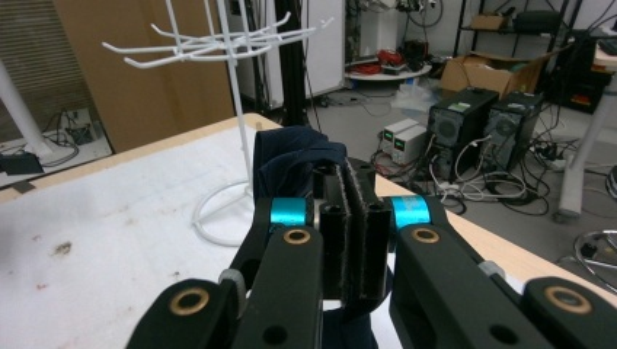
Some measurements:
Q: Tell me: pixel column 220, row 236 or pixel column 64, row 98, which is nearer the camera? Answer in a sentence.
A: Pixel column 220, row 236 is closest.
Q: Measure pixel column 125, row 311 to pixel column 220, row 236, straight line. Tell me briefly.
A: approx 0.12 meters
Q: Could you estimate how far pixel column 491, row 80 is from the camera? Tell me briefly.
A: 2.19 meters, roughly.
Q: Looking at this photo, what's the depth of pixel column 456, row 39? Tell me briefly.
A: 2.84 meters or so.
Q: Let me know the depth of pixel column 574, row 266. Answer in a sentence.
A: It's roughly 1.06 meters from the lens.
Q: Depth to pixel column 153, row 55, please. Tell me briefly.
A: Maybe 1.73 meters.
